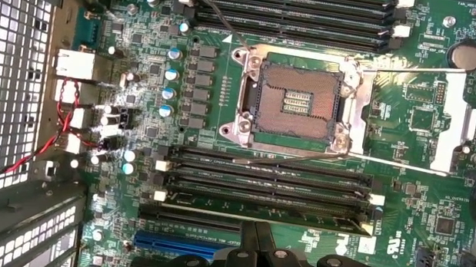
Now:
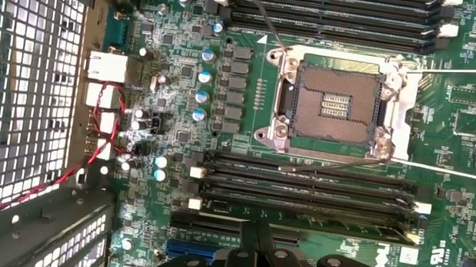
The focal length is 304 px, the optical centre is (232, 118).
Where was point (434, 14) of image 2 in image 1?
[388, 15]
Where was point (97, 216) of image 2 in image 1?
[66, 207]
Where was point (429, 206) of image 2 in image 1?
[382, 197]
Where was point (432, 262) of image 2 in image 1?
[389, 252]
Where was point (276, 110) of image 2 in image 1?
[239, 107]
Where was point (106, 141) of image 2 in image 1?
[76, 136]
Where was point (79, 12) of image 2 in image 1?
[46, 12]
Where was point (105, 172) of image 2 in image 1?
[76, 165]
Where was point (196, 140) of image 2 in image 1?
[164, 135]
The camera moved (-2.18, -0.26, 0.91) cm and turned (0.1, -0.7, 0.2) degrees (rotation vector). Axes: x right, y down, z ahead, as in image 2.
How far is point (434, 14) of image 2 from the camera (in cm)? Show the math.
Same point in image 1: (388, 15)
Lens distortion: small
Corrected for the turn = (388, 15) rotated by (-0.1, 0.7, -0.2) degrees = (392, 14)
Disparity in x = 392 - 434 = -42 px
Pixels from centre = 392 - 232 = 160 px
Depth = (focal length * move right - pixels from centre * move ahead) / disparity = (304 * (-2.18) - 160 * 0.91) / (-42) = (-662.72 - 145.6) / (-42) = -808.32 / (-42) = 19.2 cm
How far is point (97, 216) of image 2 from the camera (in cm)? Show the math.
Same point in image 1: (66, 207)
Lens distortion: small
Corrected for the turn = (66, 207) rotated by (-0.1, 0.7, -0.2) degrees = (71, 208)
Disparity in x = 71 - 97 = -26 px
Pixels from centre = 71 - 232 = -161 px
Depth = (focal length * move right - pixels from centre * move ahead) / disparity = (304 * (-2.18) - (-161) * 0.91) / (-26) = (-662.72 - (-146.51)) / (-26) = -516.21 / (-26) = 19.9 cm
